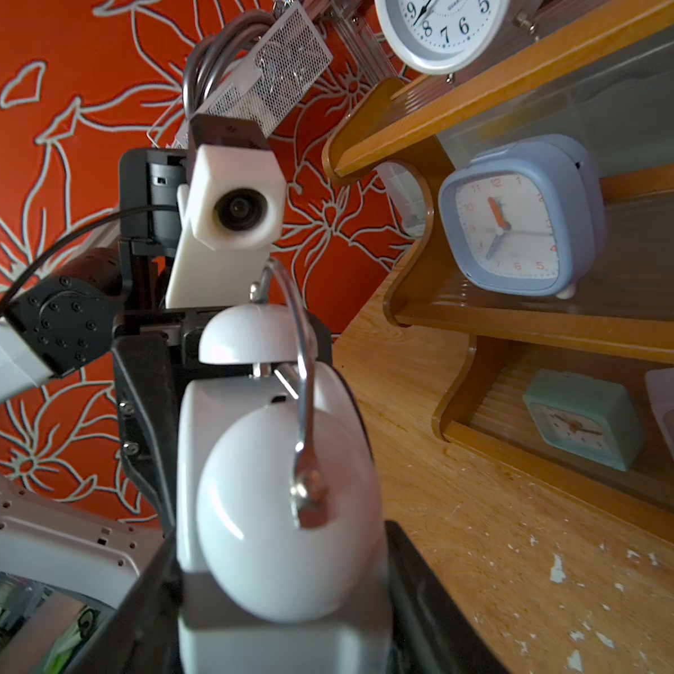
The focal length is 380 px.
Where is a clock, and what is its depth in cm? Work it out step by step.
Position in the image: (519, 202)
Edges: (505, 146), (547, 295)
Apparent span = √((547 − 505)² + (295 − 146)²) = 155 px
True span ≈ 9.2 cm
Depth = focal length × true span / apparent span = 380 × 9.2 / 155 = 22.6 cm
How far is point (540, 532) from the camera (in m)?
0.31
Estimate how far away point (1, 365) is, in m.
0.28
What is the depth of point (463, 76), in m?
0.23
